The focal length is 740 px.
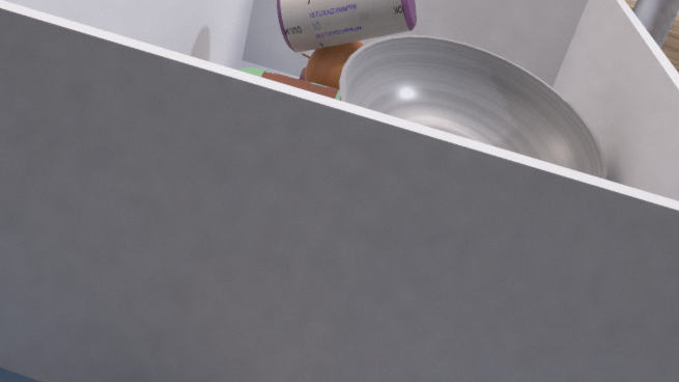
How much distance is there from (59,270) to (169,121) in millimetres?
116

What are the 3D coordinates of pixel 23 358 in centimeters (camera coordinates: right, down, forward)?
(-18.4, 9.8, 42.6)

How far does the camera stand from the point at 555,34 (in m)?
0.87

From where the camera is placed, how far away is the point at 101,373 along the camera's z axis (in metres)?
0.42

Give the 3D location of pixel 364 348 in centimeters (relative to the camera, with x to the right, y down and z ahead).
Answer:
(1.2, 7.9, 37.6)

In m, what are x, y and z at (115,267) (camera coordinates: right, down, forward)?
(-0.117, 0.040, 0.383)

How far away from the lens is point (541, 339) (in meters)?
0.35

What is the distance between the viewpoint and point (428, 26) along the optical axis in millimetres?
889

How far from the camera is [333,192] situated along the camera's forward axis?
0.34 m

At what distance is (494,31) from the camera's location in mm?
878

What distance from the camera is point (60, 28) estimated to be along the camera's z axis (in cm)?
32.7

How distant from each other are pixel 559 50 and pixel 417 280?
60.4 centimetres

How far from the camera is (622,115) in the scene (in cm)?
58.4

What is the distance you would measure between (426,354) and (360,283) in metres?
0.05

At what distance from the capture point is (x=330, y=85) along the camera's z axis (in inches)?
28.36
